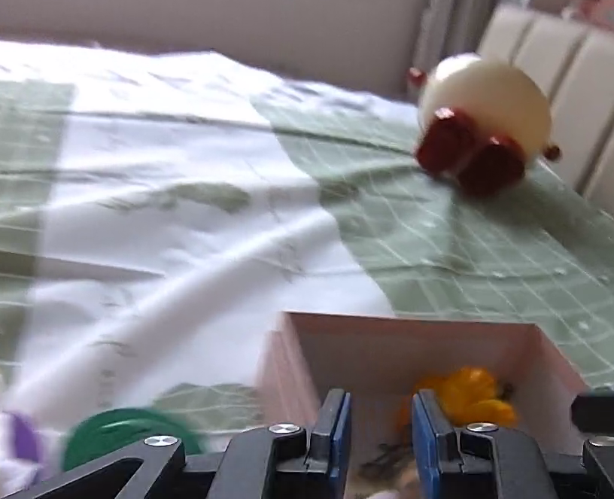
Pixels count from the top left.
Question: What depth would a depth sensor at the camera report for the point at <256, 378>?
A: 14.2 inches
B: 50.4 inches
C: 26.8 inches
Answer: A

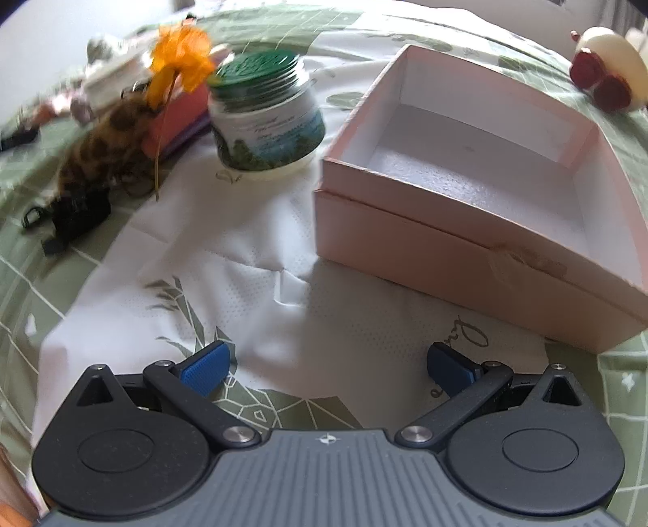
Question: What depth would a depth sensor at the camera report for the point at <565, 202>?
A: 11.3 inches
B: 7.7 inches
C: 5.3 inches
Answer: B

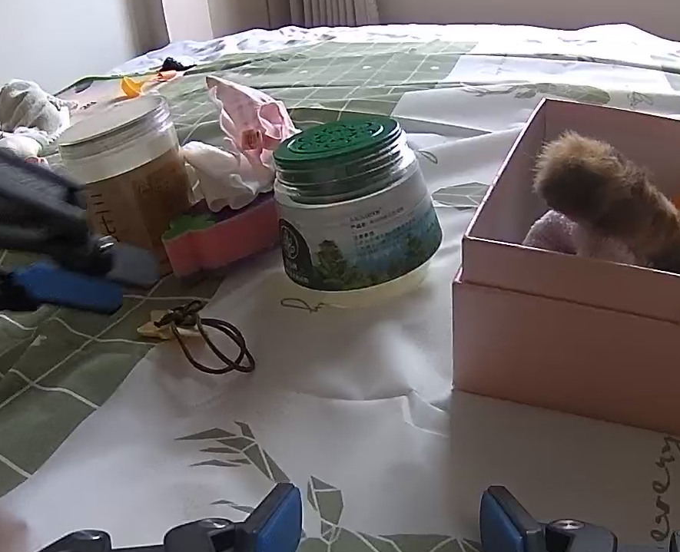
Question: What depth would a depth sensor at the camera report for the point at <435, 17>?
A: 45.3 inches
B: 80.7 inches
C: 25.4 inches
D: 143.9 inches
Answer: B

